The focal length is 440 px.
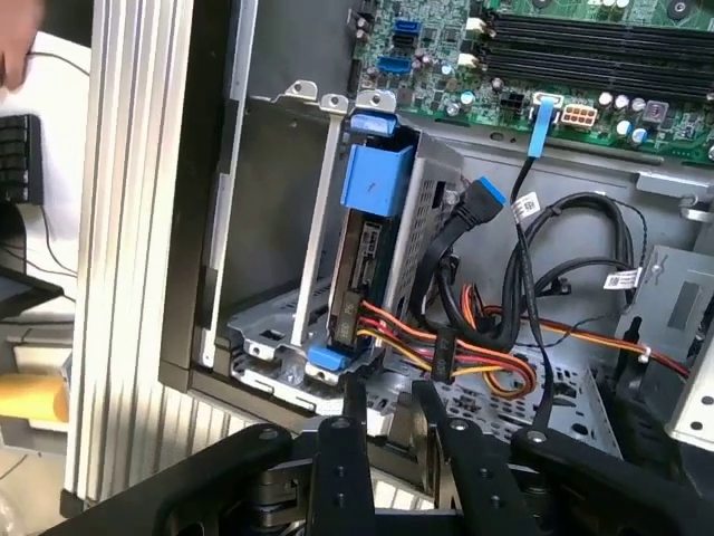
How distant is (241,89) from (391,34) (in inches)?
6.71

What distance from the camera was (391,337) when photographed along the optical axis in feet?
0.654

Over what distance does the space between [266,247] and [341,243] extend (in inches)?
3.46

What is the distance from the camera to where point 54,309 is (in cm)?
66.7

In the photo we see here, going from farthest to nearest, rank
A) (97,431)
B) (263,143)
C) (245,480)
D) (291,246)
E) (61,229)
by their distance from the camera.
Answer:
(61,229) → (97,431) → (291,246) → (263,143) → (245,480)

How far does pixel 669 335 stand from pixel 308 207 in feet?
0.807

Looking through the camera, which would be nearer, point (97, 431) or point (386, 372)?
point (386, 372)

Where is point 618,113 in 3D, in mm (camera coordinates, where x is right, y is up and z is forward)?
(162, 99, 271)

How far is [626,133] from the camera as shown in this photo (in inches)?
10.50

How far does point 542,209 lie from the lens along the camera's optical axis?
1.020 feet

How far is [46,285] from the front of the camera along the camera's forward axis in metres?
0.540

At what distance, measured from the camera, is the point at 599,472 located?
0.312ft

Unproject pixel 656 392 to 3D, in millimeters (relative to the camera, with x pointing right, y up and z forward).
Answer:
(170, -68, 249)

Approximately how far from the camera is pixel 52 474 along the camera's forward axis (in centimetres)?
74.1

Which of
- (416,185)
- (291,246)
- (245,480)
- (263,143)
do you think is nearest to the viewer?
(245,480)

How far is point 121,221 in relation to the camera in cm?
46.6

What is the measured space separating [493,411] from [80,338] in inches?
19.26

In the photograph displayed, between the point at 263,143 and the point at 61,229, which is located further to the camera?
the point at 61,229

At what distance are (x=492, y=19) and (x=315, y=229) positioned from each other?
7.51 inches

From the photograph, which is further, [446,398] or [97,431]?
[97,431]

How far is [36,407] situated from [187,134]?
0.601 meters

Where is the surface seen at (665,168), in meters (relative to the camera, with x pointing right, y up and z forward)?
(0.196, 0.067, 0.278)

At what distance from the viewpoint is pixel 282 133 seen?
0.874 feet
